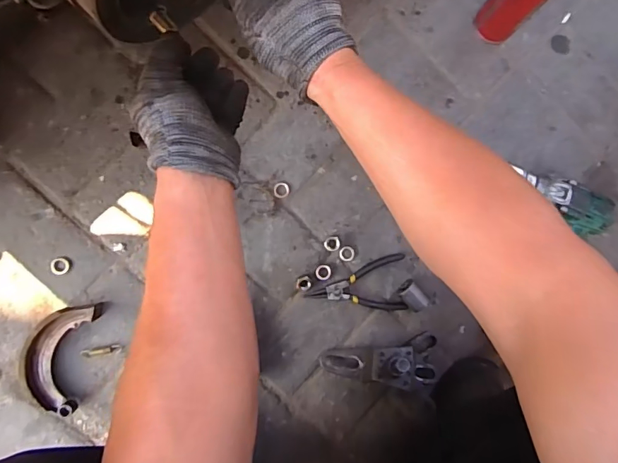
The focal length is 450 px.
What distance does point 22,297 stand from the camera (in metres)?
0.595

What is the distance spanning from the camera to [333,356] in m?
0.637

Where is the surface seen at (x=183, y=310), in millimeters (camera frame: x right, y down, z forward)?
(-84, 53, 310)

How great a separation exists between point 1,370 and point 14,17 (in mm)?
441

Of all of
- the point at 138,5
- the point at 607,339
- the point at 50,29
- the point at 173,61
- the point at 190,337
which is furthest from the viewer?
the point at 50,29

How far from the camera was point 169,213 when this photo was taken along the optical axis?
330 millimetres

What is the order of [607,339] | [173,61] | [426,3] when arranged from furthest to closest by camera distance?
[426,3] > [173,61] > [607,339]

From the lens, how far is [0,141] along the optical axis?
594mm

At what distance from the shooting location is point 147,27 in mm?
390

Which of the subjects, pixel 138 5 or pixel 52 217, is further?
pixel 52 217

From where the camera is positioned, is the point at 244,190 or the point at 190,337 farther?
the point at 244,190

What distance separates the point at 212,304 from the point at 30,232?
40.4 cm

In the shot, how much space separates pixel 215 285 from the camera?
323mm

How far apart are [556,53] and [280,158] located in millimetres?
449

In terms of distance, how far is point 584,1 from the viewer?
672 mm

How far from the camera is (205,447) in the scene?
28.7 centimetres

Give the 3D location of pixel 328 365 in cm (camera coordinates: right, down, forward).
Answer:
(2.8, 18.8, 63.0)

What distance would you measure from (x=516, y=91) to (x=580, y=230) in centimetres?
23.2

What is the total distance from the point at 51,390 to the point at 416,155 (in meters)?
0.542

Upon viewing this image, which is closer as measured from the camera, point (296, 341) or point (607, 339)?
point (607, 339)

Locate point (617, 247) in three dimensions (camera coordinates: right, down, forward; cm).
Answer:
(47.7, 2.5, 66.9)

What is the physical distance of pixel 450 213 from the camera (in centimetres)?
28.5

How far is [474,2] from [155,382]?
2.165ft
